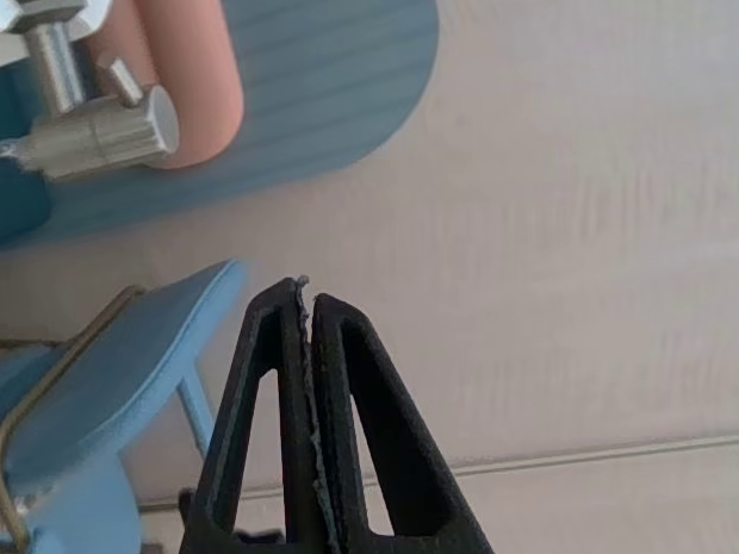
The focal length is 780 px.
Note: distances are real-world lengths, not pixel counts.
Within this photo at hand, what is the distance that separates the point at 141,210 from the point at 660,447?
3.378 ft

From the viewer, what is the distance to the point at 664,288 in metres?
1.342

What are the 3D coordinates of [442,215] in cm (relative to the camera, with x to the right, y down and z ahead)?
(11.3, -9.9, 132.8)

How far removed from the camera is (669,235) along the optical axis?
4.323ft

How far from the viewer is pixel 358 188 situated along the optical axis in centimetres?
139.3

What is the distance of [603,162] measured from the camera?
4.225 ft

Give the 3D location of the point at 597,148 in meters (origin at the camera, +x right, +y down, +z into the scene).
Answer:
(0.335, -0.191, 1.276)

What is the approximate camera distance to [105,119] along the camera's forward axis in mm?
294

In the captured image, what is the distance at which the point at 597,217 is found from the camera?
1.323 m

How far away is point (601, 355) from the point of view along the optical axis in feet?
4.579

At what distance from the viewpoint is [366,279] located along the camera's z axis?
4.914 ft

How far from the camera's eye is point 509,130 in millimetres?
1265

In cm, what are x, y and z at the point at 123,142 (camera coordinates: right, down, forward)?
(-9.6, -5.3, 29.7)
